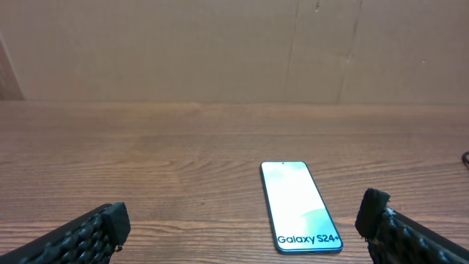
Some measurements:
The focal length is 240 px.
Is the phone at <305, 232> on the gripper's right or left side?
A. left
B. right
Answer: B.
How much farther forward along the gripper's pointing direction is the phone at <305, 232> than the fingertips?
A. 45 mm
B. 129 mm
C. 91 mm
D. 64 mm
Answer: B.
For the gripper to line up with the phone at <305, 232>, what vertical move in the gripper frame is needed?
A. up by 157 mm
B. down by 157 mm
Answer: B.
